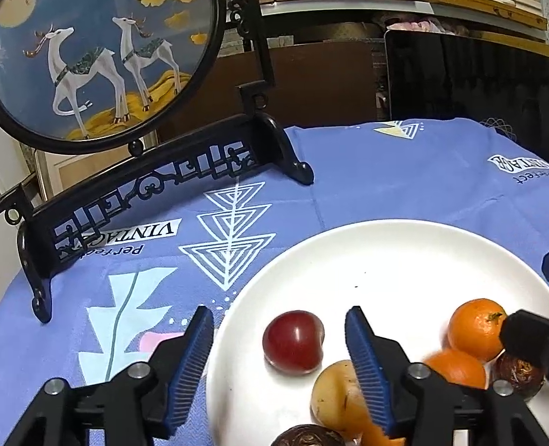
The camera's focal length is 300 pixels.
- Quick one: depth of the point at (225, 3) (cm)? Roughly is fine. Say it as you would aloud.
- twenty-nine centimetres
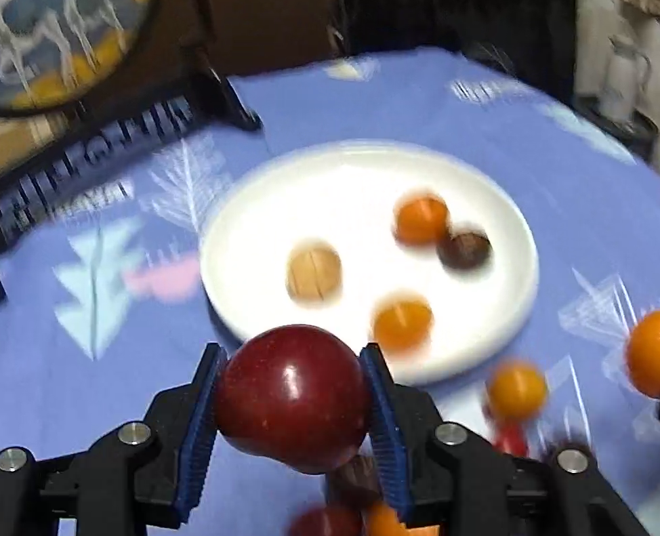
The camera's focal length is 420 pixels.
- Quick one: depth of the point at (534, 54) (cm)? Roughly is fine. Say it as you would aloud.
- one hundred twenty-five centimetres
